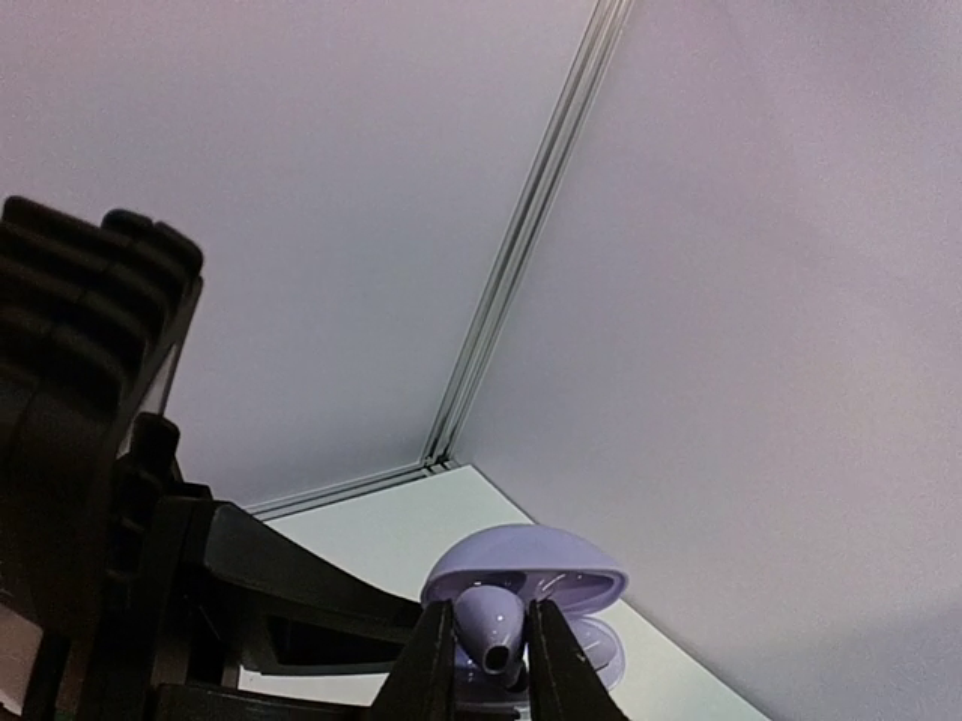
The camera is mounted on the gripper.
the open case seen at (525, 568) distance (gripper tips)	14 mm
the bluish-lilac earbud from gripper fingertips	6 mm
